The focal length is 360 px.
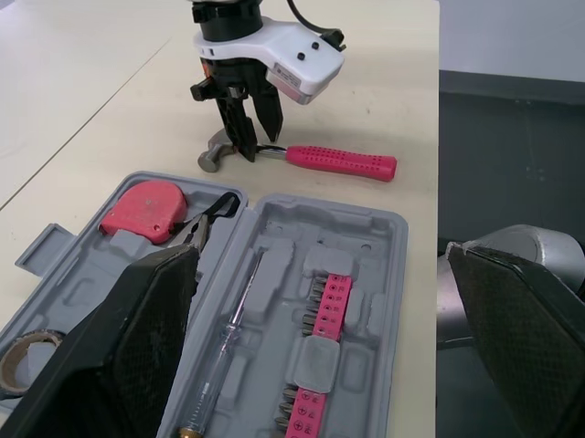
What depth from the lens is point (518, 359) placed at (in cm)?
7.1

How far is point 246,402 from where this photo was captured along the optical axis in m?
0.206

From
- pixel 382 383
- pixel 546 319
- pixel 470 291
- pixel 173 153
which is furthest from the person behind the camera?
pixel 173 153

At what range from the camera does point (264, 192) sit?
31.8 cm

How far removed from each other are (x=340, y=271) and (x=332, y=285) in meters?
0.011

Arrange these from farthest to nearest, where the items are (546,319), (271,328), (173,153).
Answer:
(173,153), (271,328), (546,319)

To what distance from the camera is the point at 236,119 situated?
0.307m

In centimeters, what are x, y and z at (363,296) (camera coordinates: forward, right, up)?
(23.5, 4.5, -4.8)

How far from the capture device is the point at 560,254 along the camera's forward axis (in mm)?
319

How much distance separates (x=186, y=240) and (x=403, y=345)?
168 millimetres

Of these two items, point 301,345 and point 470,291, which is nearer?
point 470,291

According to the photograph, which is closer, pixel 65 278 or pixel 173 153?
pixel 65 278

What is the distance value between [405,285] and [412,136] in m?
0.168

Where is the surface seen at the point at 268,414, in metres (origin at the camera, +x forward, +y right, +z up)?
(0.201, -0.015, -0.107)

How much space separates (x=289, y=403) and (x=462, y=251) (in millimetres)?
150

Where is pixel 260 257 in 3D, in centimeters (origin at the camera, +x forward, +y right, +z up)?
(26.3, -2.4, -2.6)

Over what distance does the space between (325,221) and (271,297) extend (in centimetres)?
7.6

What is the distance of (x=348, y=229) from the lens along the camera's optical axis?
0.276 m

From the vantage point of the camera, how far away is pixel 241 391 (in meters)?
0.210

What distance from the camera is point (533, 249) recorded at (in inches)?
12.76

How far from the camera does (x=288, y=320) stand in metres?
0.233

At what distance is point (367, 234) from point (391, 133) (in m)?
0.135
